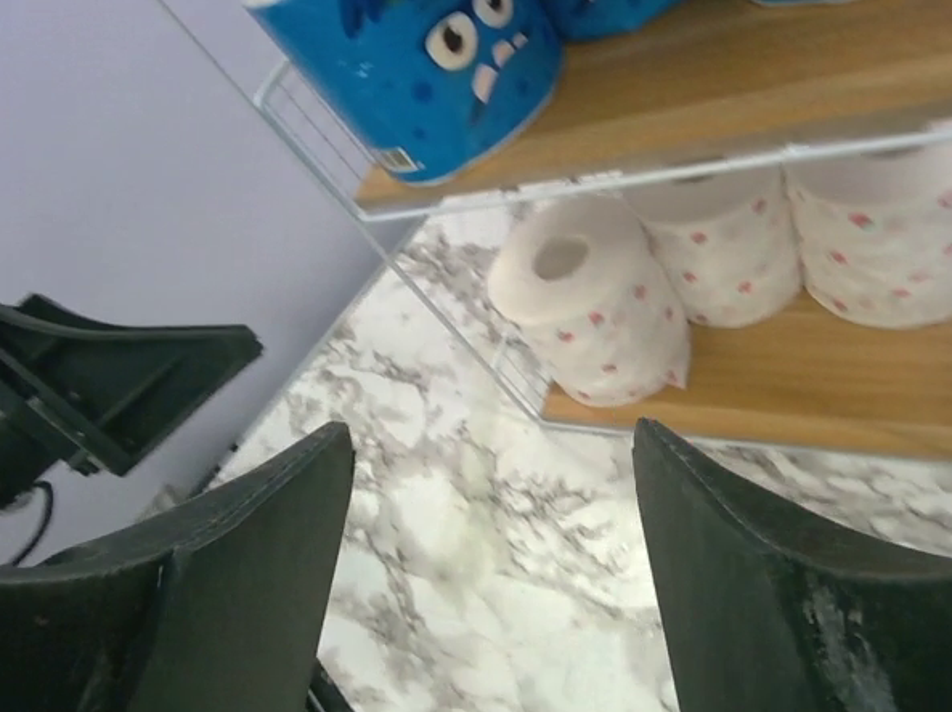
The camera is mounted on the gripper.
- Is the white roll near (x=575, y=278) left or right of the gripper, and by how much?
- 4.4 cm right
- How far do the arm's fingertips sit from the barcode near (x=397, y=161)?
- 17.7 cm
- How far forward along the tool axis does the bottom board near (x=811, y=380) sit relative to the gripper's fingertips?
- 16.8 cm
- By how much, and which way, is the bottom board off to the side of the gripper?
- 19.9 cm right
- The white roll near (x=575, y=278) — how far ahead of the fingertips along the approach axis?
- 21.1 cm
